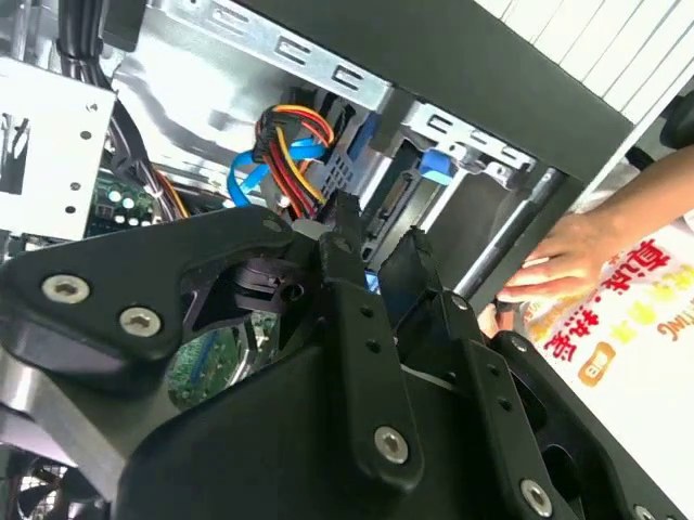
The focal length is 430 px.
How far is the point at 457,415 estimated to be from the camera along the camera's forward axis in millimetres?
85

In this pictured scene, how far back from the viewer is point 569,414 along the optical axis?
0.318 feet

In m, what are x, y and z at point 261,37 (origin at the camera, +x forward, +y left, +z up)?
(0.134, 0.026, 0.069)

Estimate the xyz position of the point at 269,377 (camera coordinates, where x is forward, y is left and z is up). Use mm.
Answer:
(74, 13, -21)

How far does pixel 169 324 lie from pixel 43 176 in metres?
0.113

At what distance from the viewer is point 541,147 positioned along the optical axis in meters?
0.200

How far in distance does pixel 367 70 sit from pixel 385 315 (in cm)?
9.9

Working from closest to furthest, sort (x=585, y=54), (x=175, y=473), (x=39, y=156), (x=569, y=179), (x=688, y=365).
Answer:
(x=175, y=473), (x=39, y=156), (x=569, y=179), (x=585, y=54), (x=688, y=365)

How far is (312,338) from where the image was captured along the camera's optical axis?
0.093 metres

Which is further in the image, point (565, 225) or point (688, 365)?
point (688, 365)

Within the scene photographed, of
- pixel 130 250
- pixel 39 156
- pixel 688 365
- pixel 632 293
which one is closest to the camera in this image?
pixel 130 250

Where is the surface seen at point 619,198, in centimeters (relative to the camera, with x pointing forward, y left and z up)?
(52.5, -33.8, 7.3)

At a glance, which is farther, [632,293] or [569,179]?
[632,293]

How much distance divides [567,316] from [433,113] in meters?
0.670

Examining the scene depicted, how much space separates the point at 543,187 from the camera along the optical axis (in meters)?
0.225

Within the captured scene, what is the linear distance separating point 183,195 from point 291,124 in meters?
0.125

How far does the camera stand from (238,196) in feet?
0.624

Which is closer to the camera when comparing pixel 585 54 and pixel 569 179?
pixel 569 179

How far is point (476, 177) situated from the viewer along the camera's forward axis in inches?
10.98

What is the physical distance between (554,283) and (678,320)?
288 millimetres

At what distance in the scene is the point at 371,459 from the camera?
0.059 metres

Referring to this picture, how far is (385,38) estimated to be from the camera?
145 millimetres

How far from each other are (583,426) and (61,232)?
17.7 cm
